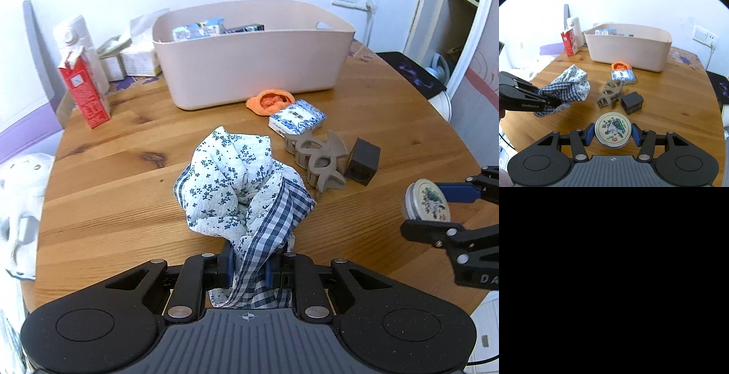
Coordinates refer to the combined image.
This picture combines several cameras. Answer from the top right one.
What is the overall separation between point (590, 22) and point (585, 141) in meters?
0.668

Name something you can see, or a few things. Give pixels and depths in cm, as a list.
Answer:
- wooden worktop [671,101]: 24.3 cm
- smooth beige plastic bin [628,50]: 27.7 cm

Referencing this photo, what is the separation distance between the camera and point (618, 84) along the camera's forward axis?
260 millimetres

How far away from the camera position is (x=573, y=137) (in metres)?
0.079

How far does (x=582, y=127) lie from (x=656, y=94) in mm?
192

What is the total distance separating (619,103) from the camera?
236 millimetres

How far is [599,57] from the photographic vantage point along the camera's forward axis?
0.330 m

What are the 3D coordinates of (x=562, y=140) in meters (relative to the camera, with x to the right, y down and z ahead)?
(-0.047, 0.037, 0.081)

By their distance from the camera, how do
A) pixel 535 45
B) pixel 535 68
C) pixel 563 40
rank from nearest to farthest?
pixel 563 40 < pixel 535 68 < pixel 535 45

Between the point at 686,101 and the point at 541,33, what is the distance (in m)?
0.952

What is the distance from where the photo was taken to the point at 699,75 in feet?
1.036

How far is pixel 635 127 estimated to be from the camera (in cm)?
11.4

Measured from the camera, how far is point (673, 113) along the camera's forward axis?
22.0 cm

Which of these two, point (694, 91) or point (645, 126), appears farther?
point (694, 91)

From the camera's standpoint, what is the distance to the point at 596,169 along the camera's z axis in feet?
0.151

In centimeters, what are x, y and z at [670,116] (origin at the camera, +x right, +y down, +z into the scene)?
(12.4, 3.7, 21.6)

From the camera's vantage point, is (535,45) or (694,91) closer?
(694,91)

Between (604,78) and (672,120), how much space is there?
0.215 m
